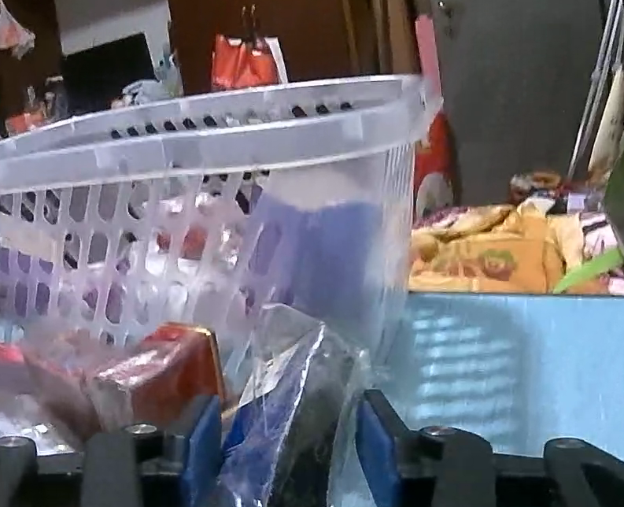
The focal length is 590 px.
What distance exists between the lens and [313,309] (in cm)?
24.1

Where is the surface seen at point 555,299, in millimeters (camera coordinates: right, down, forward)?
(146, 27, 328)

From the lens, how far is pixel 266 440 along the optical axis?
13.5cm

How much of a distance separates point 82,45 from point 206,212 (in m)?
3.503

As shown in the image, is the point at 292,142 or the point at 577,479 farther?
the point at 292,142

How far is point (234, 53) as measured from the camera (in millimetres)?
2366

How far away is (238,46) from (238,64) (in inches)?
3.27

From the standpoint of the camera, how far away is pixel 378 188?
235 mm

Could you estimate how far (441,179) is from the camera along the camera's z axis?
8.345 feet

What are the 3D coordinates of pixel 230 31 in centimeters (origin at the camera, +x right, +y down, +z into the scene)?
(-34.8, -96.0, 240.1)

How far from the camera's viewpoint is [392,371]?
28.4 cm

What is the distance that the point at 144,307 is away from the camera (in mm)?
262

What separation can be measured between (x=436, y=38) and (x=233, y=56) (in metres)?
0.901

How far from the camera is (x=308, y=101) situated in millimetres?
375

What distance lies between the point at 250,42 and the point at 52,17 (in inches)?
64.71

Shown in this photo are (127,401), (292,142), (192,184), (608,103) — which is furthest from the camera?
(608,103)

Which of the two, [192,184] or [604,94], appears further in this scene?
[604,94]

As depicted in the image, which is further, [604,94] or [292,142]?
[604,94]

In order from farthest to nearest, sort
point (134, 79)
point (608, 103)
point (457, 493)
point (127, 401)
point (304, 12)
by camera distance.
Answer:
point (134, 79) > point (304, 12) > point (608, 103) > point (127, 401) > point (457, 493)

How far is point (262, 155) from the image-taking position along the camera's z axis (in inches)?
7.99

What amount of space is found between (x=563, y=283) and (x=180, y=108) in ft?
1.801

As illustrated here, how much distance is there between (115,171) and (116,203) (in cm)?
2.3

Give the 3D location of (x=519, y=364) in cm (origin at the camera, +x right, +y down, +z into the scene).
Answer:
(10.2, 5.3, 27.1)
